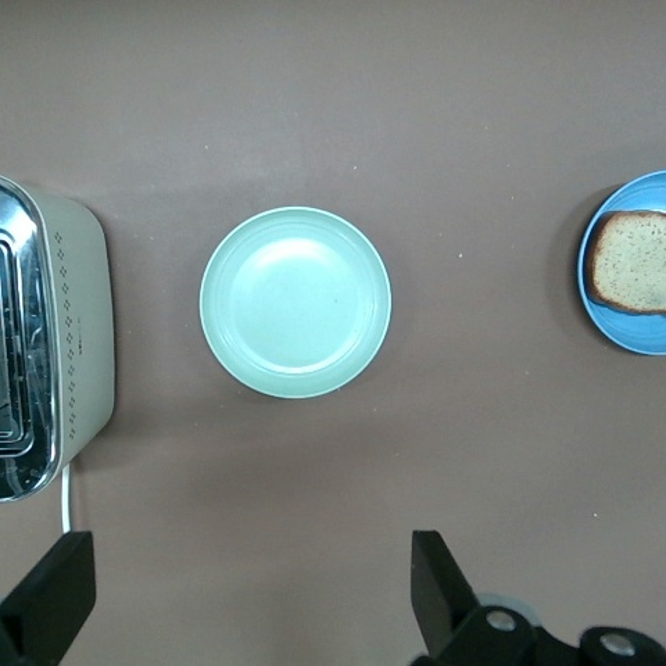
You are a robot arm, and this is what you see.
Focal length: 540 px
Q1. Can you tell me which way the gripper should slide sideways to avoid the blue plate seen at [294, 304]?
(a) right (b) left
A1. (b)

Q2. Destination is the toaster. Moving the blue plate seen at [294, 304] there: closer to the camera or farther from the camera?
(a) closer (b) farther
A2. (a)

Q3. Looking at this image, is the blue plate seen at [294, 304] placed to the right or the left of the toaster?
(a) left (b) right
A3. (b)

